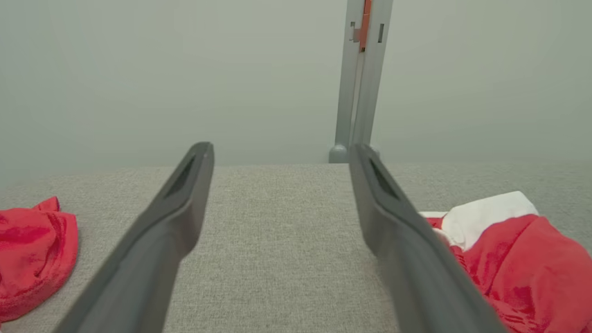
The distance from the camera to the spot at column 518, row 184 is 16.0 inches.
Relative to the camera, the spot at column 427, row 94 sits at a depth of 27.1 inches.
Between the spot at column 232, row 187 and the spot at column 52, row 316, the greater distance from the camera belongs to the spot at column 232, row 187.
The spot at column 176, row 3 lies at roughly 22.1 inches from the camera.
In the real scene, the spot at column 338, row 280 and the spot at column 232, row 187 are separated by 6.4 inches, point to point.
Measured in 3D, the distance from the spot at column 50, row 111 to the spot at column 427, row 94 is 29.9 inches.
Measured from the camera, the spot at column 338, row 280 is 10.5 inches away.
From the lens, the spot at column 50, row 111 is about 24.9 inches away.
